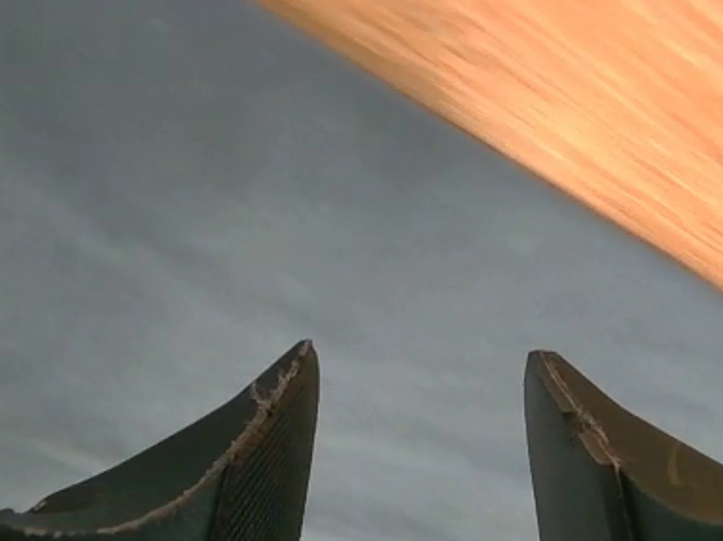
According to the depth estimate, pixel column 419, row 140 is 181mm from the camera.
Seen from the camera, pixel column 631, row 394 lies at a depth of 229mm.
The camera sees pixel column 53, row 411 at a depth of 202mm.
